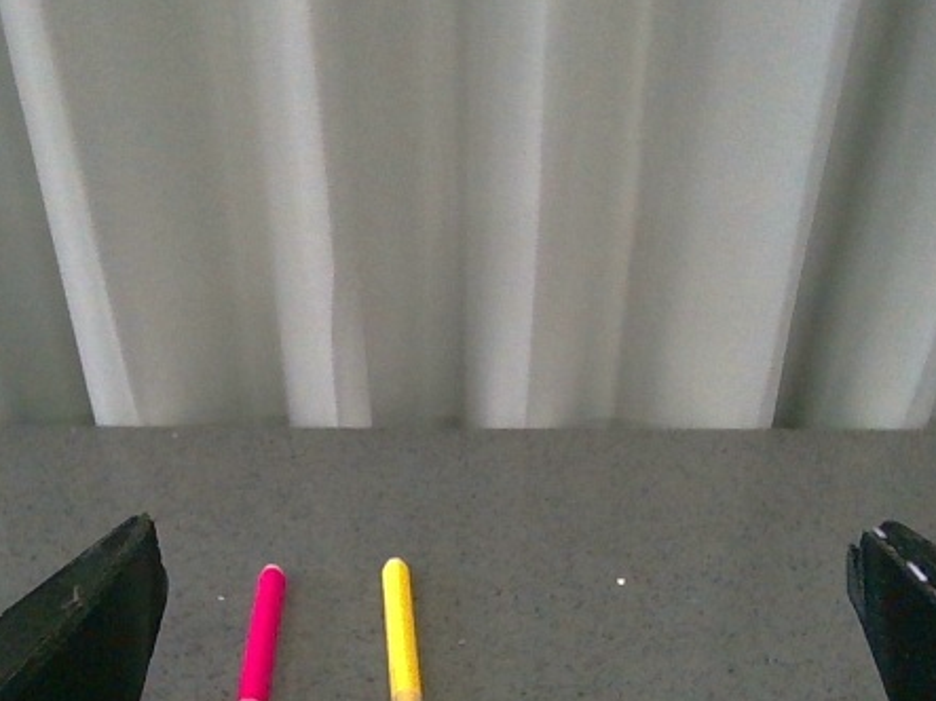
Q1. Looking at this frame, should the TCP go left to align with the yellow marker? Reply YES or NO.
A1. YES

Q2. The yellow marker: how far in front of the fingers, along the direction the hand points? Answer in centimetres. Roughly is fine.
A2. 26 cm in the pointing direction.

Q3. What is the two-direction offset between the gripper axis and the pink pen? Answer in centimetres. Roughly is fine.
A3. 10 cm left and 29 cm down.

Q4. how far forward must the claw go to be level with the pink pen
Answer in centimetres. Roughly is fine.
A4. The pink pen is 25 cm ahead.

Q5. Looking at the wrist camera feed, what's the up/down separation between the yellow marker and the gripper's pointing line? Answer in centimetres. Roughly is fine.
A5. 29 cm down relative to the gripper axis.

